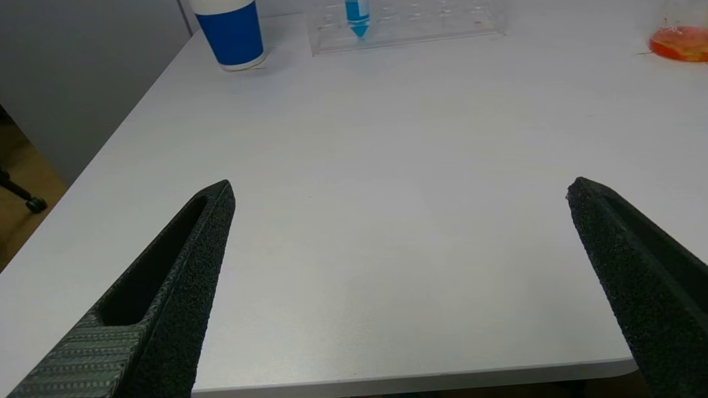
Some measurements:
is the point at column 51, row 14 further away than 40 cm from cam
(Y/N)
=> Y
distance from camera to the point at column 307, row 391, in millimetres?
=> 220 mm
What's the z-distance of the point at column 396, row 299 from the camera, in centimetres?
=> 24.7 cm
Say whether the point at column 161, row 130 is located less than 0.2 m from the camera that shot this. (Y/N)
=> N
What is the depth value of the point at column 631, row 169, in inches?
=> 11.6 in
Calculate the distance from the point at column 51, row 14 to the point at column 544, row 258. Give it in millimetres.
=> 901 mm
